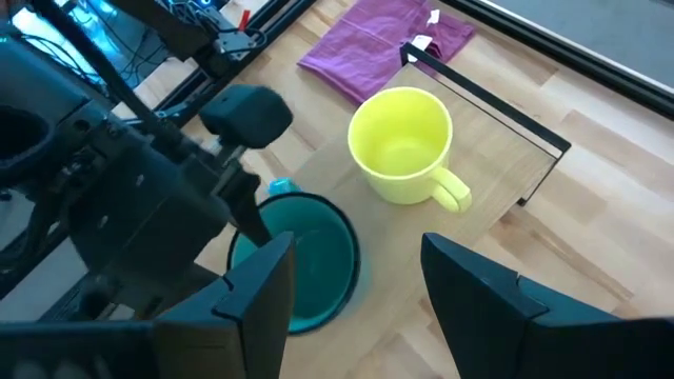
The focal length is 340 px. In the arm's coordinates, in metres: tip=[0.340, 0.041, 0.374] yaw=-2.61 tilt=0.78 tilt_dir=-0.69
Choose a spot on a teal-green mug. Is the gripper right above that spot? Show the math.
Teal-green mug: pixel (298, 212)
Going straight down, the gripper lands at: (437, 301)
Gap right in the image ≈ -0.095 m
Gap up in the image ≈ 0.063 m
Image right, in the arm's axes = (cos(yaw), sin(yaw)) = (cos(-2.61), sin(-2.61)) = (-0.862, -0.507)
Image up, in the arm's axes = (-sin(yaw), cos(yaw)) = (0.507, -0.862)
Move = gap right × image right + gap up × image up = -0.095 × (-0.862, -0.507) + 0.063 × (0.507, -0.862) = (0.114, -0.006) m
Target = tip + move = (0.340, 0.041) + (0.114, -0.006) = (0.454, 0.035) m
Length of the move = √(0.114² + (-0.006)²) = 0.114 m
Lined up (within 0.02 m)? 0.114 ≥ 0.02, so no
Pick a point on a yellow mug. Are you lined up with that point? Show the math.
Yellow mug: pixel (401, 121)
Going straight down, the gripper lands at: (437, 301)
Gap right in the image ≈ -0.006 m
Gap up in the image ≈ 0.151 m
Image right, in the arm's axes = (cos(yaw), sin(yaw)) = (cos(-2.61), sin(-2.61)) = (-0.862, -0.507)
Image up, in the arm's axes = (-sin(yaw), cos(yaw)) = (0.507, -0.862)
Move = gap right × image right + gap up × image up = -0.006 × (-0.862, -0.507) + 0.151 × (0.507, -0.862) = (0.082, -0.127) m
Target = tip + move = (0.340, 0.041) + (0.082, -0.127) = (0.422, -0.086) m
Length of the move = √(0.082² + (-0.127)²) = 0.151 m
Lined up (within 0.02 m)? 0.151 ≥ 0.02, so no
